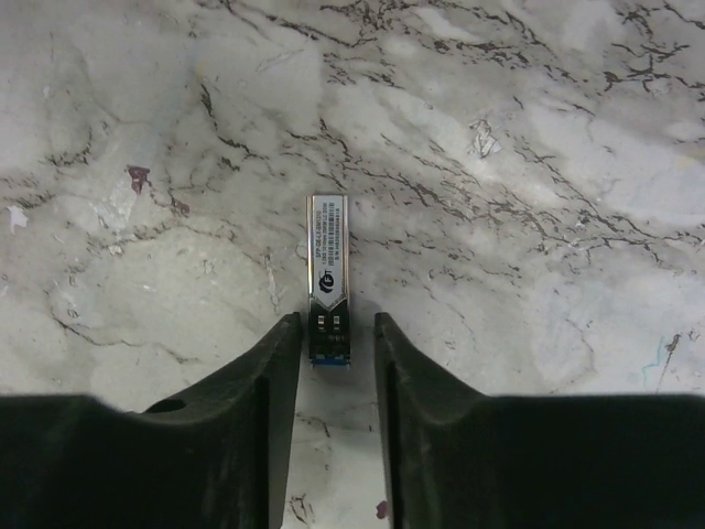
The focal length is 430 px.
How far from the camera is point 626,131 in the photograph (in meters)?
0.138

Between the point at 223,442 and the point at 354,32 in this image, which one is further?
the point at 354,32

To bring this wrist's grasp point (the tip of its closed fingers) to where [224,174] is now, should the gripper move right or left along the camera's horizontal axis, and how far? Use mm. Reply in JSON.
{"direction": "left", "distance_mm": 38}

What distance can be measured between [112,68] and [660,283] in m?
0.197

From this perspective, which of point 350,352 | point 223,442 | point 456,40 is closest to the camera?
point 223,442

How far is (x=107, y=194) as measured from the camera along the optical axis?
0.146 m

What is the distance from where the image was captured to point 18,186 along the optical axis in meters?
0.146

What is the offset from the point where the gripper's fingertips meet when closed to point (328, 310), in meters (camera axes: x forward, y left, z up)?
(0.000, 0.004, 0.005)

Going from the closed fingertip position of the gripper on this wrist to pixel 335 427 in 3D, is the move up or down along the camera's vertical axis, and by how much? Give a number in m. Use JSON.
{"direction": "down", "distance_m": 0.040}

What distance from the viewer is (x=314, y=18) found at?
0.134 meters

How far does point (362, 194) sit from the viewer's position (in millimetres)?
144

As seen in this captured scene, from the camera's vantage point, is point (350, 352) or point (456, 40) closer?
point (456, 40)

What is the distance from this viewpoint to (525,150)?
0.140m

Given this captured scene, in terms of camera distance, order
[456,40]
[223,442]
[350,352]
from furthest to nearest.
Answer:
[350,352] → [456,40] → [223,442]

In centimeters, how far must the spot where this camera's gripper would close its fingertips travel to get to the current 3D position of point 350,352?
1.3

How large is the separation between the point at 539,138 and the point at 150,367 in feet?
0.516

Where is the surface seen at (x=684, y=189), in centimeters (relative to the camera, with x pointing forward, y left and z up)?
(14.1, -10.9, 2.6)

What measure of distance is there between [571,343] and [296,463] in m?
0.111

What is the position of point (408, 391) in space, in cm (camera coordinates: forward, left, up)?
(8.2, -1.0, -2.4)

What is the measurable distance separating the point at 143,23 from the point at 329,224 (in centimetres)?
8.6

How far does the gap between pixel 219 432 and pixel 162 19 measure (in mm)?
131

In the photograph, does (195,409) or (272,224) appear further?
(272,224)

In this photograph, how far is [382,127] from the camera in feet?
0.458

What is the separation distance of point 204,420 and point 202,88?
113 millimetres

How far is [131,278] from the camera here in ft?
0.497

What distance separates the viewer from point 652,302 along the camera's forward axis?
149mm

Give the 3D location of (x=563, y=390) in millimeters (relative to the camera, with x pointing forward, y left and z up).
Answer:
(156, -75, -45)
